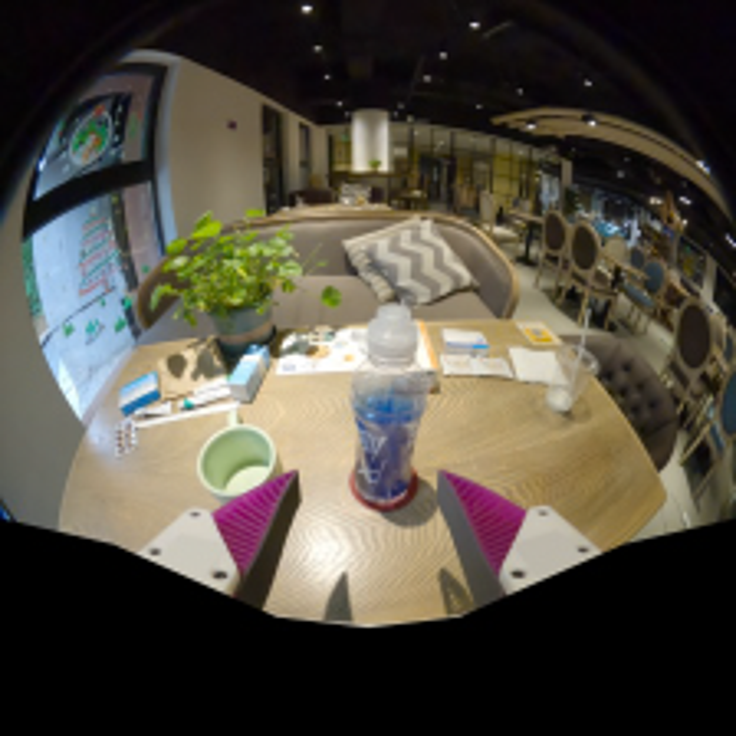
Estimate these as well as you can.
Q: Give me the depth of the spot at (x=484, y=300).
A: 50.2 in or so.
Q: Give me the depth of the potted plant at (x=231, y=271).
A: 17.7 in or so.
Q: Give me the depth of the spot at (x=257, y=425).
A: 16.9 in or so.
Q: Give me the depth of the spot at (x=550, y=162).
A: 163.0 in or so.
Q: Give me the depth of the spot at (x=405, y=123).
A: 165.6 in or so.
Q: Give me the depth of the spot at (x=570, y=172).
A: 149.0 in or so.
